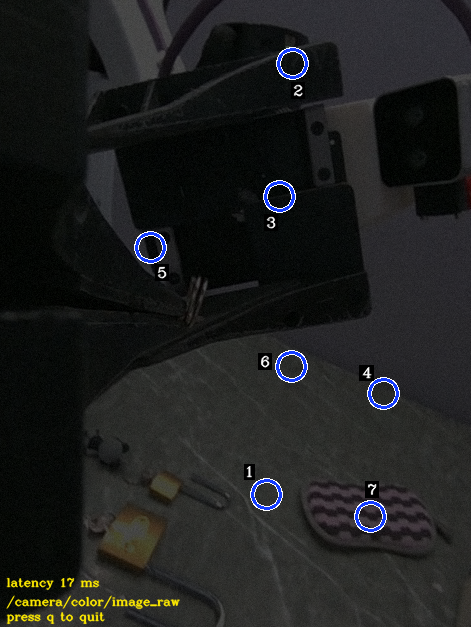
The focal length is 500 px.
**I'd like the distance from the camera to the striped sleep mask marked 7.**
534 millimetres

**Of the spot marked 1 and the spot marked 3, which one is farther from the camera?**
the spot marked 1

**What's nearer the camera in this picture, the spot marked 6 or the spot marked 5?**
the spot marked 5

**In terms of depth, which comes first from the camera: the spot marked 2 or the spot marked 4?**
the spot marked 2

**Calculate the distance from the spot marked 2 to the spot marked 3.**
53 millimetres

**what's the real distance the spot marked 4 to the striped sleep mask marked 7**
282 millimetres

